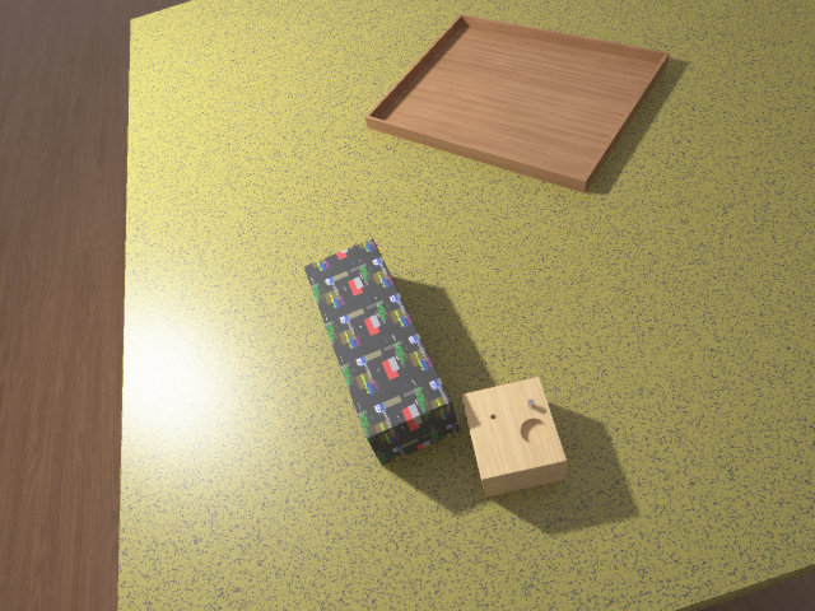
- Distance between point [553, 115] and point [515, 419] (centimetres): 43 centimeters
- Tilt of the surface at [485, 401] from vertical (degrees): 90°
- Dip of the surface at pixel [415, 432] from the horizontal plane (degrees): 90°
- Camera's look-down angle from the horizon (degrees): 53°
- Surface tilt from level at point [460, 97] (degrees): 0°
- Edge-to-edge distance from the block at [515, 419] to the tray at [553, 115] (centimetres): 26 centimeters
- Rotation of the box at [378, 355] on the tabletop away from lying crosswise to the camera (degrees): 69°
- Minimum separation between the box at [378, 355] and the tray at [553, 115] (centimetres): 19 centimeters
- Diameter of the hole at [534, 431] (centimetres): 2 centimeters
